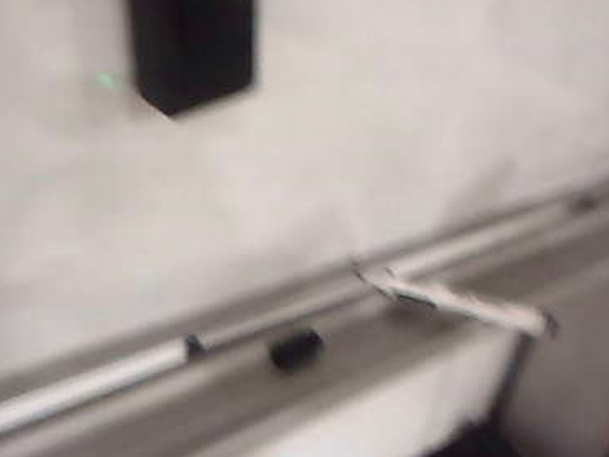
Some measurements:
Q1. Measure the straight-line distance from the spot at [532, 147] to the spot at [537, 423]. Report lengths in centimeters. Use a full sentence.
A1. The actual distance between the spot at [532, 147] and the spot at [537, 423] is close to 118.8 cm.

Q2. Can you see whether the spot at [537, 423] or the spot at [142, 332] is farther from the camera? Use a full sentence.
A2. Between the spot at [537, 423] and the spot at [142, 332], the more distant from the lens is the spot at [537, 423].

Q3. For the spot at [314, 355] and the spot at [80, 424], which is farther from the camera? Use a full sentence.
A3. Given the spot at [314, 355] and the spot at [80, 424], the farther one from the lens is the spot at [314, 355].

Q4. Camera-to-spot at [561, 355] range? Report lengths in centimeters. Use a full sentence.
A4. The depth of the spot at [561, 355] is 154.4 cm.

